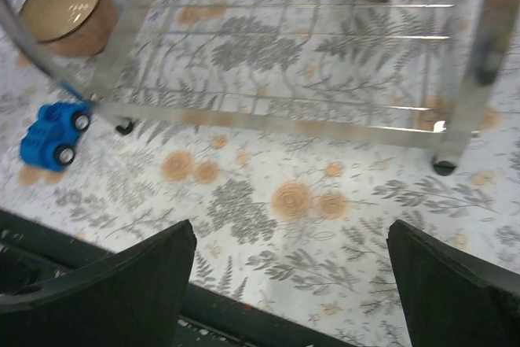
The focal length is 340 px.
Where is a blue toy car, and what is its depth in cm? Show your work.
Pixel: (60, 124)
Edge pixels: (40, 167), (69, 103)
Apparent size = sqrt((69 - 40)^2 + (167 - 103)^2) = 70 px
True size: about 9.2 cm
Distance = focal length * true size / apparent size = 340 * 9.2 / 70 = 44.7 cm
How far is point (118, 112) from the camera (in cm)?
37.8
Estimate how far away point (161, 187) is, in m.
0.39
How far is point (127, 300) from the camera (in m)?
0.09
